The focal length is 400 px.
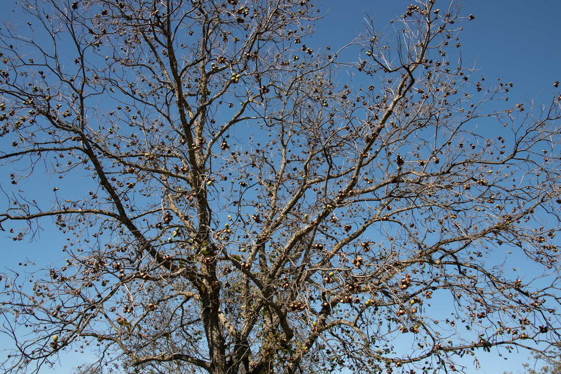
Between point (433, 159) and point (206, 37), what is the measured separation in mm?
3850

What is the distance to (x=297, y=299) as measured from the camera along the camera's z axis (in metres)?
4.18

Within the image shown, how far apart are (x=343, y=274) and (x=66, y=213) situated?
4.15 m

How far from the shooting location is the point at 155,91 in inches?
270

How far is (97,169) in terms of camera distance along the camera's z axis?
543 centimetres

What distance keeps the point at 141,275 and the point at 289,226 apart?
271 centimetres

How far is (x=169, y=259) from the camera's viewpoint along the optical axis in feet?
14.2

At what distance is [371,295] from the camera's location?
14.4 ft

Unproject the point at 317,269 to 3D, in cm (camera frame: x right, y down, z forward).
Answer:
(40, 90, 430)

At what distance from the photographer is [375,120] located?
6.09 metres

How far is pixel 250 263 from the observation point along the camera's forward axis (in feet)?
14.9

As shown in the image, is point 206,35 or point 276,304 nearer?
point 276,304

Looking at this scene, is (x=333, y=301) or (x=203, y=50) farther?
(x=203, y=50)

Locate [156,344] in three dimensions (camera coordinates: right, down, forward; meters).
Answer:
(-1.98, 2.51, 6.32)

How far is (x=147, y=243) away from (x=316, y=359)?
297 cm

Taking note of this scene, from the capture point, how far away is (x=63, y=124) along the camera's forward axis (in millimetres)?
5289

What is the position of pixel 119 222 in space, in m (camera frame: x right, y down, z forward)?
(-2.43, 0.53, 5.98)

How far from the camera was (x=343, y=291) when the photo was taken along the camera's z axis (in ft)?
13.3

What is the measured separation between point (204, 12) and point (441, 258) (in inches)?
200

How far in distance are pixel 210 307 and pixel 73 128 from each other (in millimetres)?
3164
